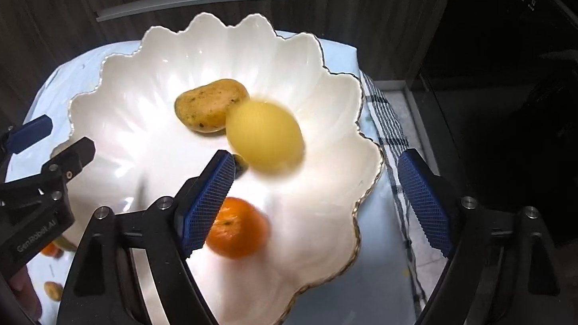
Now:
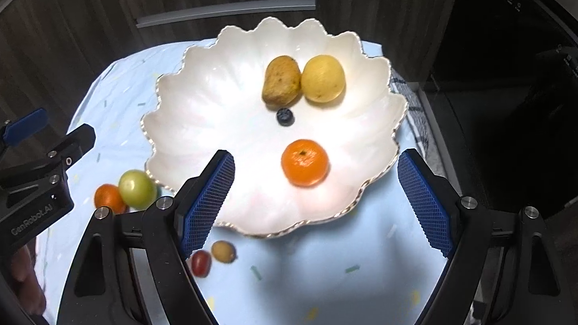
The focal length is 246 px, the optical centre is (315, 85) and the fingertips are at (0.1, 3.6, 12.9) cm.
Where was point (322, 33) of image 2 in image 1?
[270, 33]
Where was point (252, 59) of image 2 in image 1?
[183, 69]
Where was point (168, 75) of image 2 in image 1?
[83, 95]
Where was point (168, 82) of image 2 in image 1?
[81, 103]
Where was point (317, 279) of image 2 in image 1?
out of view
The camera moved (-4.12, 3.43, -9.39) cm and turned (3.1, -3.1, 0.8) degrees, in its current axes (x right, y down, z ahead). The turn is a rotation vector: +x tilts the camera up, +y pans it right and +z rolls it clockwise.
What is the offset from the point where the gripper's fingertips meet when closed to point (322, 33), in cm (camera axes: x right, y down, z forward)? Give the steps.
In image 1: (270, 33)
Lens distortion: small
Without the rotation = (270, 33) rotated by (-3.1, 3.1, -0.8) degrees = (283, 48)
Shift in x = 283 - 322 = -39 px
Pixels from centre = 283 - 315 = -32 px
Depth = (focal length · move right - pixels from centre · move ahead) / shift = (246 · (-4.12) - (-32) · (-9.39)) / (-39) = (-1013.52 - 300.48) / (-39) = -1314 / (-39) = 33.7 cm
Right of the camera = (x - centre x) · depth / focal length = (322 - 315) · 33.7 / 246 = 1.0 cm
Down from the camera = (y - centre y) · depth / focal length = (33 - 85) · 33.7 / 246 = -7.1 cm
From the fingertips = (right, down, depth) - fingertips = (1.0, -7.1, 33.7) - (0.1, 3.6, 12.9) = (0.9, -10.7, 20.8) cm
Is that point where the fingertips would close? no
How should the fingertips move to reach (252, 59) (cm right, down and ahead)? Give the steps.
In image 1: (183, 69)
Lens distortion: too large to triangulate
Depth ≈ 34.2 cm
Right of the camera ≈ -9.1 cm
Down from the camera ≈ -3.7 cm
From the fingertips = (right, down, depth) - fingertips = (-9.1, -3.7, 34.2) - (0.1, 3.6, 12.9) = (-9.2, -7.3, 21.3) cm
Is that point where the fingertips would close? no
